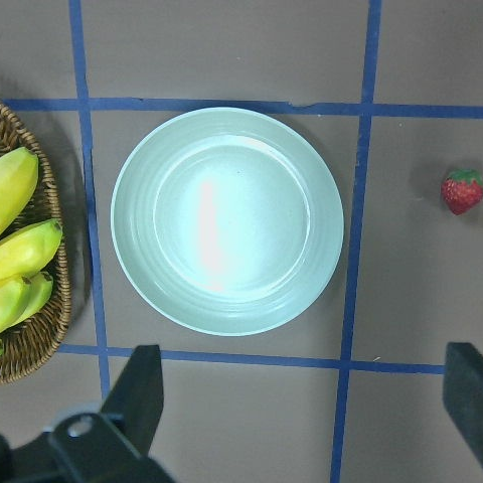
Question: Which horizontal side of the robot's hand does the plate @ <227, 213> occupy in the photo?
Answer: left

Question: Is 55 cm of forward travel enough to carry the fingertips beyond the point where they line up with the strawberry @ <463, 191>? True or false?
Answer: true

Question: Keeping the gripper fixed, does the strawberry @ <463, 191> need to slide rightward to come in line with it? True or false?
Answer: false

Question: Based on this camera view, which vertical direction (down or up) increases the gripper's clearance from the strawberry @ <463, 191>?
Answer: down

